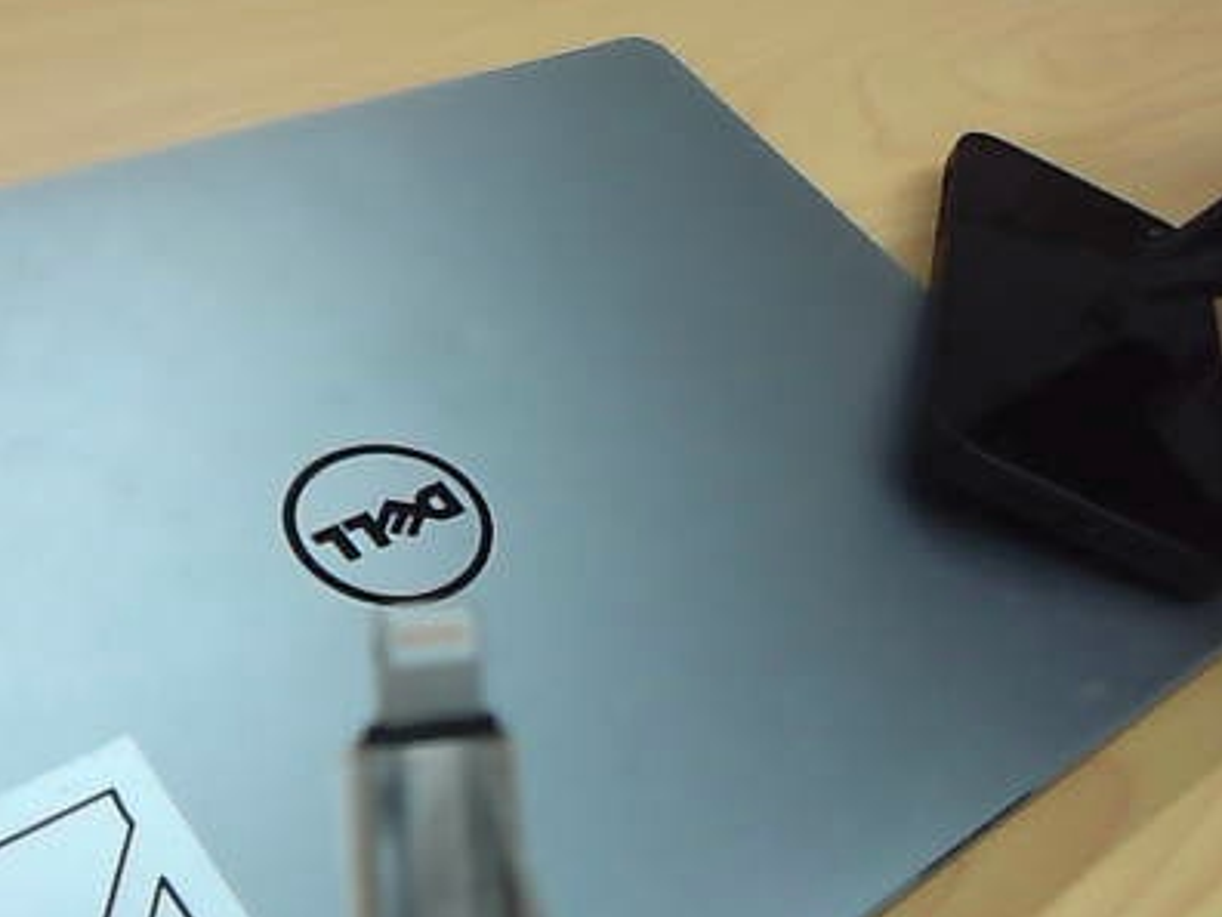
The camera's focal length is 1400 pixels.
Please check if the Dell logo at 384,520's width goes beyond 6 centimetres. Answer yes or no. No.
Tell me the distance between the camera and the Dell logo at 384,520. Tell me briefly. 27.1 centimetres or so.
